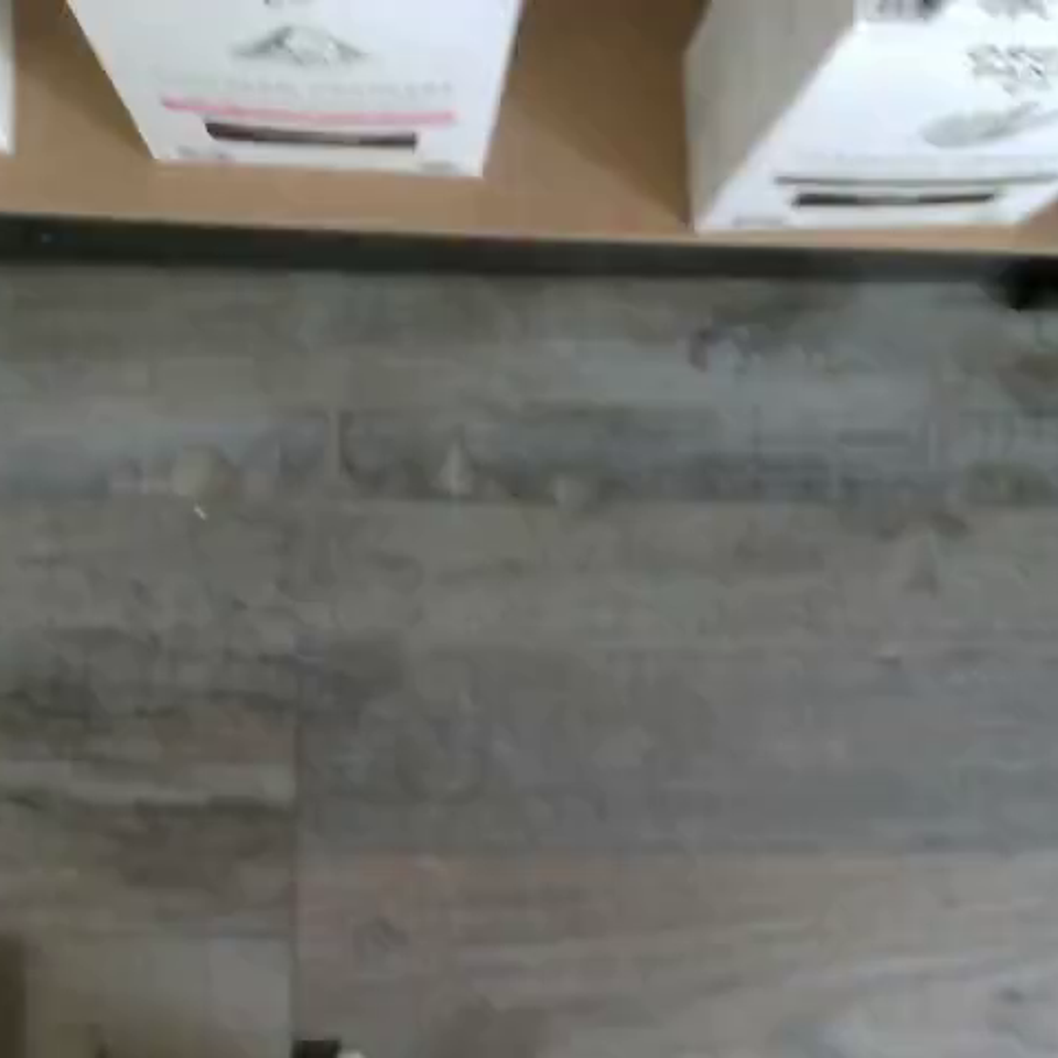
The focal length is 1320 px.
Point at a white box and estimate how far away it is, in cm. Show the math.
Location: (265, 82)
Edge pixels: (117, 88), (501, 88)
Size in pixels = 501 - 117 = 384 px
Actual size ≈ 11.8 cm
Depth = focal length × actual size / size in pixels = 1320 × 11.8 / 384 = 40.6 cm
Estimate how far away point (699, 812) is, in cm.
55.0
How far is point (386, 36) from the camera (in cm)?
36.6
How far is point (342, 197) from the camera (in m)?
0.488
